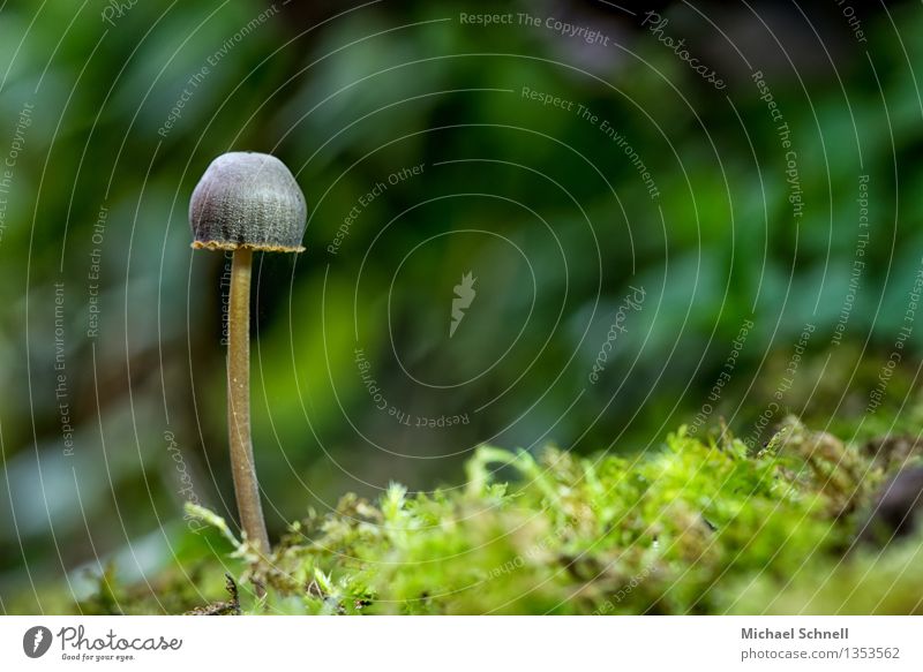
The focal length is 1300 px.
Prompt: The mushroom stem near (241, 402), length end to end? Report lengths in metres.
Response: about 0.040 m

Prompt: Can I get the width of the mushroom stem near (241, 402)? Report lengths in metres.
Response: about 0.003 m

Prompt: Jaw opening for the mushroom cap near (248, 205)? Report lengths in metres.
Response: about 0.015 m

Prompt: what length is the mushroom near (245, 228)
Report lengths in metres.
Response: about 0.049 m

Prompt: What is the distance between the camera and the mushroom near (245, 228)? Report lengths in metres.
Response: about 0.163 m

